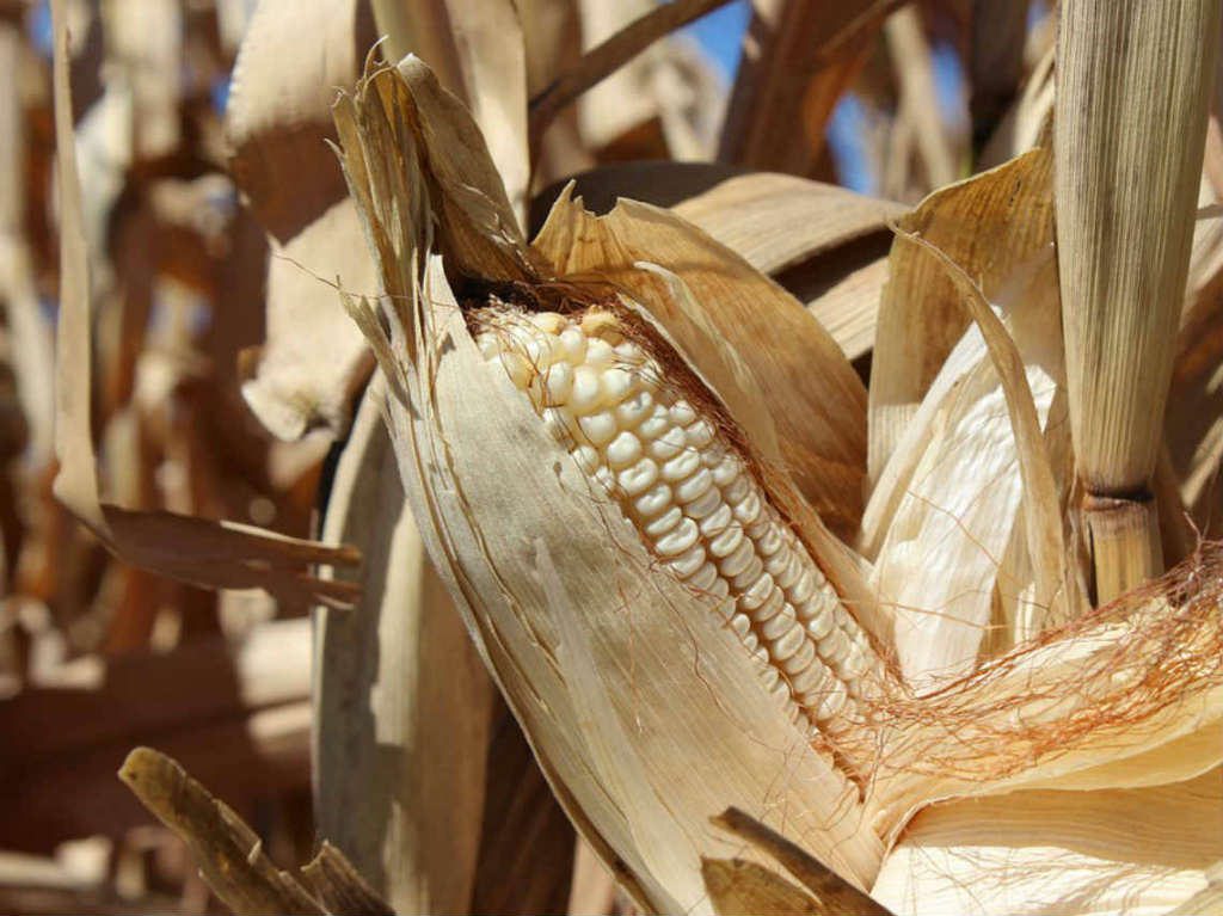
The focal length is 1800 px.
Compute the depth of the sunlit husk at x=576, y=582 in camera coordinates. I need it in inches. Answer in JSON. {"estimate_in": 18.1}
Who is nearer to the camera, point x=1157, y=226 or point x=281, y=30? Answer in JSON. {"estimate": "point x=1157, y=226"}
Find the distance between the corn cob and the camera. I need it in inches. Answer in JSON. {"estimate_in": 18.8}
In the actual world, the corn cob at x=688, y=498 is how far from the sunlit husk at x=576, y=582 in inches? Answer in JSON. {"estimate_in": 1.6}
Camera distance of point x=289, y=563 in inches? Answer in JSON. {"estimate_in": 23.0}
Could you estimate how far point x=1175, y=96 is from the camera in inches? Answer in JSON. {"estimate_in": 17.4}
